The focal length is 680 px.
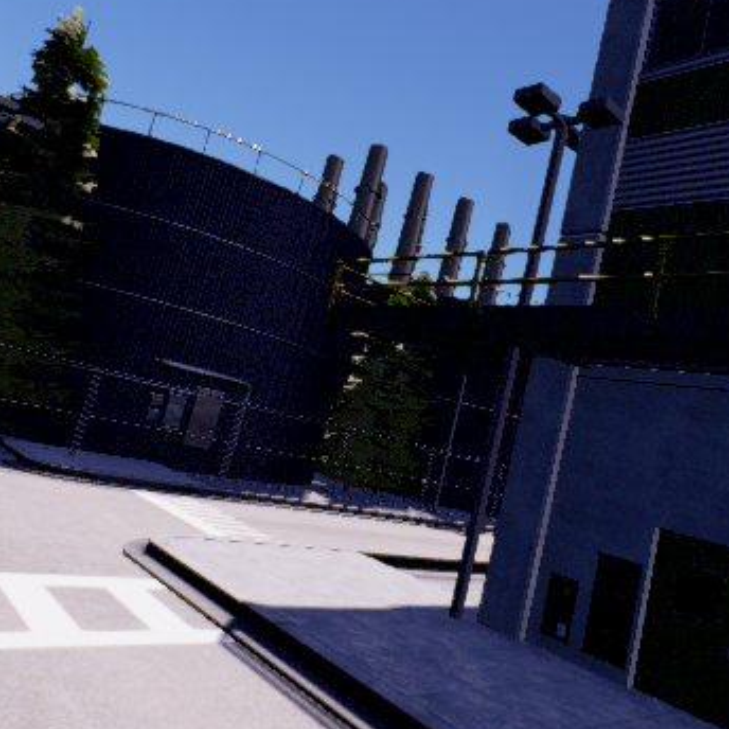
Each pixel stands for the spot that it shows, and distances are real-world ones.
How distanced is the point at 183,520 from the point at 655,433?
11915mm

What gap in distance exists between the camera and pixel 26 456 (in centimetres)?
2084

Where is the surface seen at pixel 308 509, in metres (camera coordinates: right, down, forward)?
(-1.82, 5.09, 24.65)

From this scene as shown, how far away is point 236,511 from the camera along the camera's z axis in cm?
2098

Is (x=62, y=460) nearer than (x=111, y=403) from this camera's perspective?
Yes

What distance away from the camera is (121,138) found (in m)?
27.7

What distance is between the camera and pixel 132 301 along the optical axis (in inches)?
1070

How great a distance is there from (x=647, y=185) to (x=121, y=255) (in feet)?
69.1

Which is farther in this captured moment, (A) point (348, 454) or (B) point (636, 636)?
(A) point (348, 454)

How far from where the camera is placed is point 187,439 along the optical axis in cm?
2750

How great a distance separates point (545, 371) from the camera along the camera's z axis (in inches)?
485

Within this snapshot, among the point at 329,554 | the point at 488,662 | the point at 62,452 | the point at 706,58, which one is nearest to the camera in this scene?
the point at 488,662

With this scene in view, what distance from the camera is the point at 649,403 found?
35.2 feet

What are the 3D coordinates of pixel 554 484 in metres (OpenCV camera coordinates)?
(3.41, 2.12, 11.77)

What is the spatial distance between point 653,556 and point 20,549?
1012 centimetres

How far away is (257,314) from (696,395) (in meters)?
21.3

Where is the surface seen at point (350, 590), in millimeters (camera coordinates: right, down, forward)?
(-170, 4086, 12634)

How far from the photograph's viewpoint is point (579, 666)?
417 inches

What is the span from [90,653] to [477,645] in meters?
5.54

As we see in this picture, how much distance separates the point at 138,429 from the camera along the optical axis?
2705 centimetres

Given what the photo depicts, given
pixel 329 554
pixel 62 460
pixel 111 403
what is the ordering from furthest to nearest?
pixel 111 403 → pixel 62 460 → pixel 329 554

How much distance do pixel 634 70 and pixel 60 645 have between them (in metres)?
13.1
